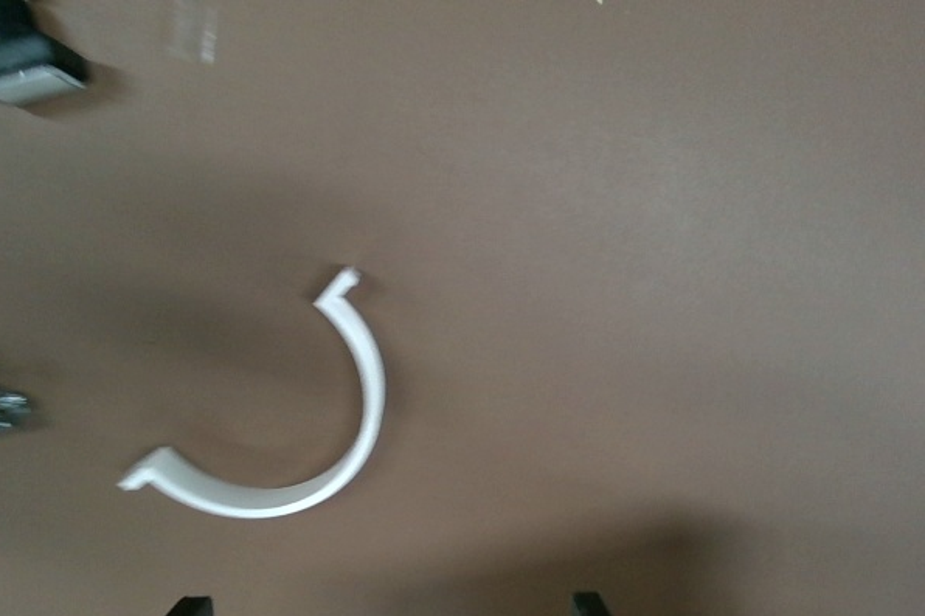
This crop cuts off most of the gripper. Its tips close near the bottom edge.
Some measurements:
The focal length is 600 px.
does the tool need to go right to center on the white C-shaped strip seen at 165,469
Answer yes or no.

no

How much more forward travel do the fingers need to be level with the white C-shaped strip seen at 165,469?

20.7 cm

